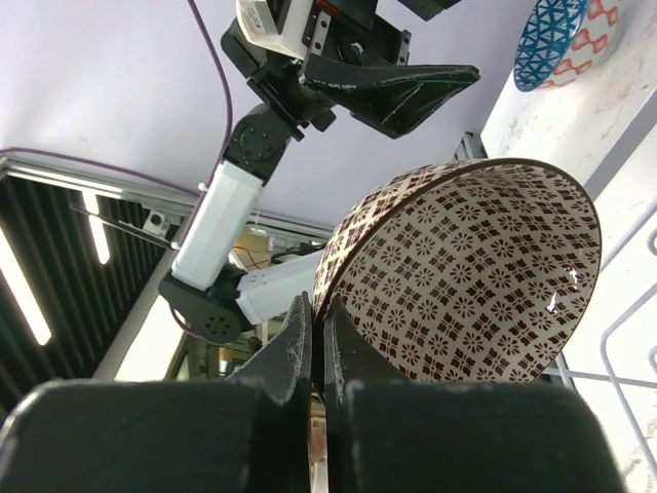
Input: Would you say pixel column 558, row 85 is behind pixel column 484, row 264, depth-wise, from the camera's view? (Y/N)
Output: Y
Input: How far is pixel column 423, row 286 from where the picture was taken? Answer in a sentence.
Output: Its depth is about 7.3 inches.
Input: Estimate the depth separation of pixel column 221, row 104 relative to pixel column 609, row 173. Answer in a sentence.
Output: Depth difference is 15.3 inches.
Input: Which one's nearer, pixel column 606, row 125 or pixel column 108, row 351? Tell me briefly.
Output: Pixel column 606, row 125, I think.
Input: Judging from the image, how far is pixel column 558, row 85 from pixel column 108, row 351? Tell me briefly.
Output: Roughly 173.8 inches in a straight line.
